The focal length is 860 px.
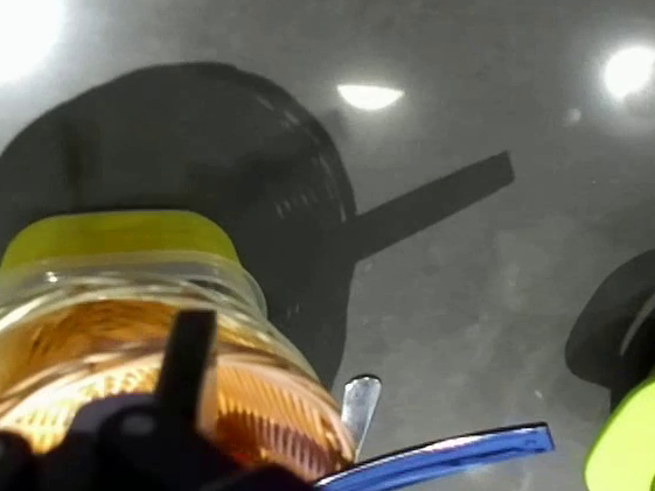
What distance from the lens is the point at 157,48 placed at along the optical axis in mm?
346

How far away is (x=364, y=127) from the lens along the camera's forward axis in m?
0.383

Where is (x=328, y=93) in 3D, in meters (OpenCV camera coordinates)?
(0.000, -0.066, 0.371)

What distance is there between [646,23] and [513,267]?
0.130 meters

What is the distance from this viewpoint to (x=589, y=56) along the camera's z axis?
38.8 centimetres

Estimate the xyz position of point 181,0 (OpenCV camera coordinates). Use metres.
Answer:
(-0.058, -0.097, 0.338)

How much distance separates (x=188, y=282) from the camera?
28.9cm

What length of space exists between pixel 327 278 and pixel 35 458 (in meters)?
0.315

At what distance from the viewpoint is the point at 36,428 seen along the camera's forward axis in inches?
9.64

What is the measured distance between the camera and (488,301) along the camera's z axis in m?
0.447

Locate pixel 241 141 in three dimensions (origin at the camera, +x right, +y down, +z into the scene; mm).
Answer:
(-38, -46, 374)

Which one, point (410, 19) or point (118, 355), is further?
point (410, 19)

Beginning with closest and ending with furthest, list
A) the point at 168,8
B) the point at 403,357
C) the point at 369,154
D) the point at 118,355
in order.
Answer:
the point at 118,355 → the point at 168,8 → the point at 369,154 → the point at 403,357

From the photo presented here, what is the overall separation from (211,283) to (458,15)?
0.523ft

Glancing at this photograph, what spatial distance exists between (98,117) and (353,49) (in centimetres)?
11.1

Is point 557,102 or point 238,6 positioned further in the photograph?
point 557,102

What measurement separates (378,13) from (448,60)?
0.127 ft

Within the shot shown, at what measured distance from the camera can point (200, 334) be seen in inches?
5.59

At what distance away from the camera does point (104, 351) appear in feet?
0.794

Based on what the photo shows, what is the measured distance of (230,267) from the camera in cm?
34.5

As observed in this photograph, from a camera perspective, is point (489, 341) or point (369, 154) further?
point (489, 341)

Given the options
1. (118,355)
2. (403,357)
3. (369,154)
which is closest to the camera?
(118,355)

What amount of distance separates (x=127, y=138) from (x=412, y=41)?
5.04 inches
